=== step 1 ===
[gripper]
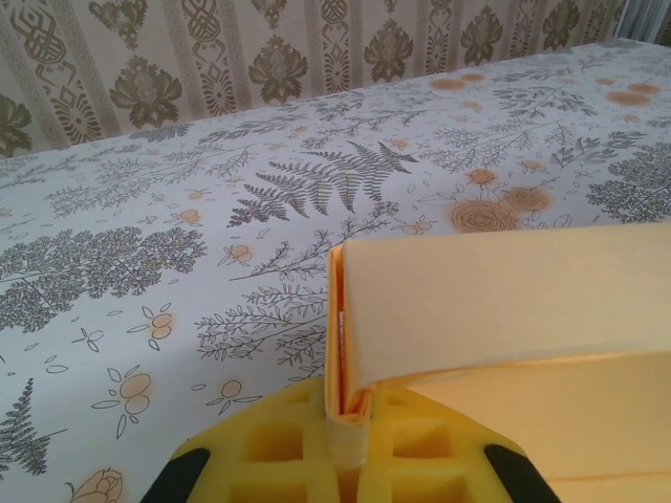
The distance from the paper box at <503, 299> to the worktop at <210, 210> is 24.5 cm.
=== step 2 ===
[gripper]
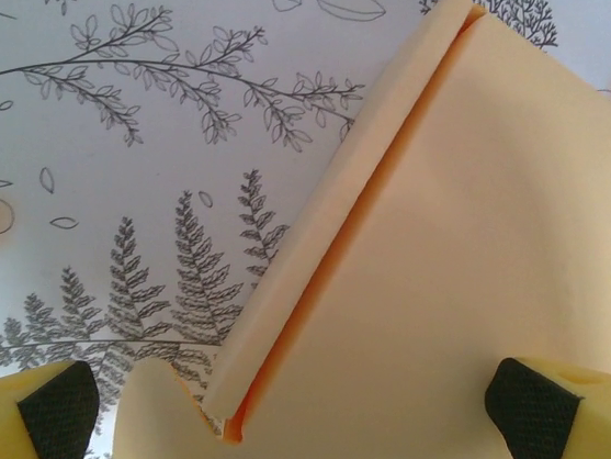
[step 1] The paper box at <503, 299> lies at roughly 7.2 cm from the camera.
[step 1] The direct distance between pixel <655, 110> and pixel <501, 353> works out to 44.7 cm.
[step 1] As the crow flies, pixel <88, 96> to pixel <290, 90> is 20.8 cm.
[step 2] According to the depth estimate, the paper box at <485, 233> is 11.3 cm from the camera.
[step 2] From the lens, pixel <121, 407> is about 11.9 cm away.
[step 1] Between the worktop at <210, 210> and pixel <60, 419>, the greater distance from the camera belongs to the worktop at <210, 210>.
